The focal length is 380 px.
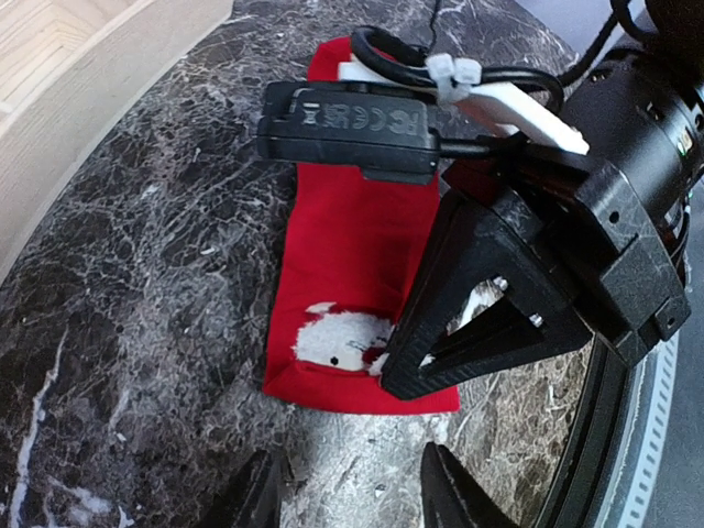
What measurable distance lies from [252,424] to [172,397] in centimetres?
3.3

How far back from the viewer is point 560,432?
0.177 meters

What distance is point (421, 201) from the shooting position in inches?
7.23

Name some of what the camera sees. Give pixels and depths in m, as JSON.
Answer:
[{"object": "sock", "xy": [352, 253], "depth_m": 0.167}]

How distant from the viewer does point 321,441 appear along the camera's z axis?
0.141 meters

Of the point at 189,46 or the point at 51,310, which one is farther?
the point at 189,46

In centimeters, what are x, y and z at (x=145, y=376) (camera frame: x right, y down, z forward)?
(-7.6, 4.3, 12.8)

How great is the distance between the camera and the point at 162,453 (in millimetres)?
120

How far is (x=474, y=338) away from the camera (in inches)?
5.42

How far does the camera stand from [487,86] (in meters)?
0.085

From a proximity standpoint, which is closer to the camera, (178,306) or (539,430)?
(178,306)

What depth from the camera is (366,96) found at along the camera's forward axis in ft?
0.308

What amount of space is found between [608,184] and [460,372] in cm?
8.8

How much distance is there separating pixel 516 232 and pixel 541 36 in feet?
1.364

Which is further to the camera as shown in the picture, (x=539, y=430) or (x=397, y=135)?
(x=539, y=430)

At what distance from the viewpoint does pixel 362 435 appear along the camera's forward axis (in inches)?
5.78

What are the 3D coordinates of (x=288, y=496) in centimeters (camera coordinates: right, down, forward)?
(-2.1, 9.1, 12.9)

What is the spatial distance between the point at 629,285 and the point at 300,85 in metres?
0.103
